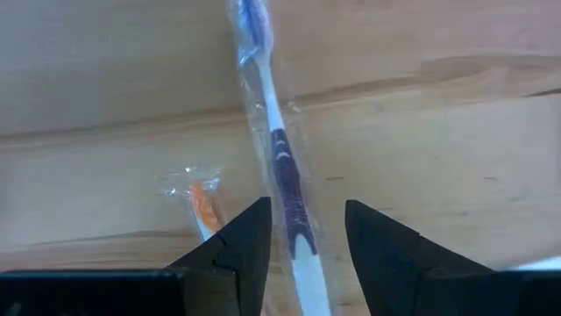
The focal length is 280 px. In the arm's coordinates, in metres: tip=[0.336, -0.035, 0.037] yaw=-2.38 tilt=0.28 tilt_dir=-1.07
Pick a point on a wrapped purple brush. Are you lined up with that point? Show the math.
Wrapped purple brush: at (282, 171)
Spot straight below the gripper: (299, 195)
Offset right in the image ≈ -0.008 m
Offset up in the image ≈ 0.012 m
Image right, in the arm's axes = (cos(yaw), sin(yaw)) = (cos(-2.38), sin(-2.38)) = (-0.724, -0.690)
Image up, in the arm's axes = (-sin(yaw), cos(yaw)) = (0.690, -0.724)
Move = offset right * image right + offset up * image up = -0.008 * (-0.724, -0.690) + 0.012 * (0.690, -0.724) = (0.014, -0.003) m
Goal = tip + move = (0.336, -0.035) + (0.014, -0.003) = (0.350, -0.038) m
Distance to move = sqrt(0.014^2 + (-0.003)^2) = 0.014 m
Lined up (within 0.02 m)? 0.014 < 0.02, so yes
